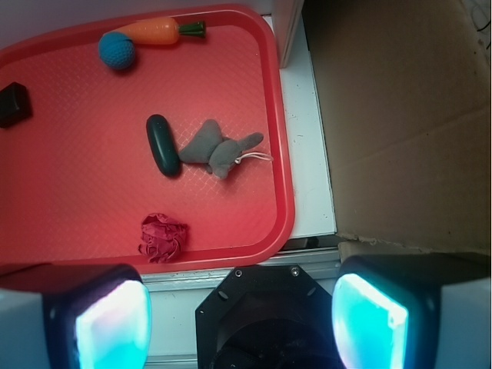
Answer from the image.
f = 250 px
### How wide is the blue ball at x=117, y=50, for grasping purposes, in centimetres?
4.0cm wide.

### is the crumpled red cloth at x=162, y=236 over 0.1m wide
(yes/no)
No

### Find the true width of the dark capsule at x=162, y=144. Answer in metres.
Best guess: 0.026m.

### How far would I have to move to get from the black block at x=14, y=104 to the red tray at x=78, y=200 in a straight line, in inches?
Close to 5.7in.

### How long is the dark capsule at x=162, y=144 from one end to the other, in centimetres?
Roughly 7.2cm.

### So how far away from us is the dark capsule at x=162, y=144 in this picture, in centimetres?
Close to 27.5cm.

